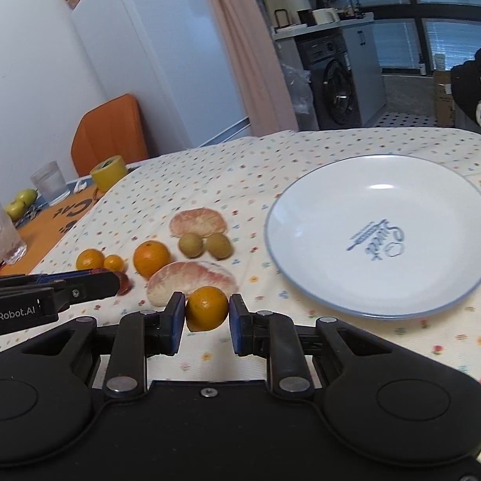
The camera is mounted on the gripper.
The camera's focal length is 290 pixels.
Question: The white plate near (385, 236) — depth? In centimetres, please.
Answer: 23.0cm.

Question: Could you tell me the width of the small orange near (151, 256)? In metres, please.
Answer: 0.040m.

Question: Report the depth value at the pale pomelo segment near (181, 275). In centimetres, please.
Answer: 27.1cm.

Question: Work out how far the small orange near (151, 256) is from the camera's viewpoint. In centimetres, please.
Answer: 29.4cm.

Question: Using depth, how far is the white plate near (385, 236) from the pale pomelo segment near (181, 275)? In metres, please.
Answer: 0.192m.

